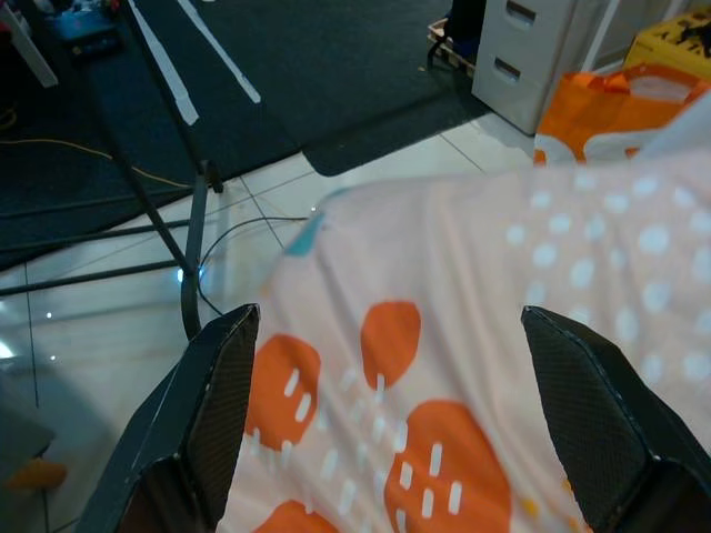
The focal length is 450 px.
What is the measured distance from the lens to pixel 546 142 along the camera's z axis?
882 millimetres

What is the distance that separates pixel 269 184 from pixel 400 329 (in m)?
0.911

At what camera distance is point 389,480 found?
0.744 feet

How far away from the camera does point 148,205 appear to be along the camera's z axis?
702 mm

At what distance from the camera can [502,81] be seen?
3.630ft

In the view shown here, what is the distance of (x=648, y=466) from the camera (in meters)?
0.065

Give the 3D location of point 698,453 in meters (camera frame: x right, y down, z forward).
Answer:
(0.052, 0.029, 0.067)

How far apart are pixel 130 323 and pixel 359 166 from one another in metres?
0.630

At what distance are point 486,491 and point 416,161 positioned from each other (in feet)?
3.166

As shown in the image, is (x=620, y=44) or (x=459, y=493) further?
(x=620, y=44)

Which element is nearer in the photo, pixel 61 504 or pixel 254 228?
pixel 61 504

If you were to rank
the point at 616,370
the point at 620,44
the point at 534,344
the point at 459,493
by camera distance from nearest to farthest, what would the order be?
1. the point at 616,370
2. the point at 534,344
3. the point at 459,493
4. the point at 620,44

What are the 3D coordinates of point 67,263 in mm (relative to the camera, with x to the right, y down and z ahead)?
(-653, 0, 999)

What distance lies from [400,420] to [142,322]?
0.809 meters

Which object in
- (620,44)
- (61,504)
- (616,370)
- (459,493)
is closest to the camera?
(616,370)

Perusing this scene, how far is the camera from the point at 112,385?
83.9 cm

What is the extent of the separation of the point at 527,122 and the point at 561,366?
44.52 inches

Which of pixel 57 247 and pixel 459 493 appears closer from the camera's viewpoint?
pixel 459 493

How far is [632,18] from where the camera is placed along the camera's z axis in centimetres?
90.9

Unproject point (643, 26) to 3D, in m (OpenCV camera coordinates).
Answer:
(0.615, -0.509, 0.941)

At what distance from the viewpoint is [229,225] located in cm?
103.2

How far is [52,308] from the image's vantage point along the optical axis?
940mm

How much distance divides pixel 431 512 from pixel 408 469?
22mm
